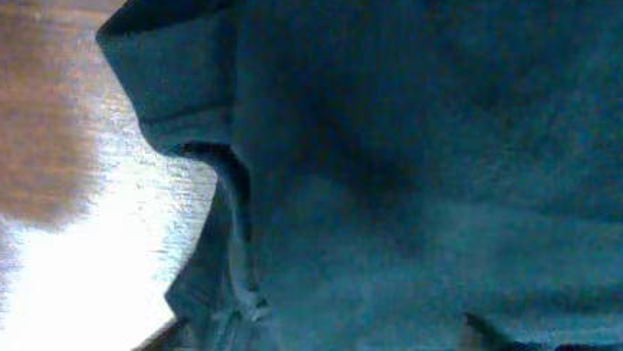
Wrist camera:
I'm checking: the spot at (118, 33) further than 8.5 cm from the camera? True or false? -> true
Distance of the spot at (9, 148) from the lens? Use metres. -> approximately 0.150 m
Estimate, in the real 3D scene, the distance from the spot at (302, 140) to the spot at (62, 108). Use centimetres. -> approximately 7.5 cm
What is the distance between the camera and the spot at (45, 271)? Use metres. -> approximately 0.176 m
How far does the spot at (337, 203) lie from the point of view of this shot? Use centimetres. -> approximately 12.3 cm
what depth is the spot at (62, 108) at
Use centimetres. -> approximately 14.1 cm
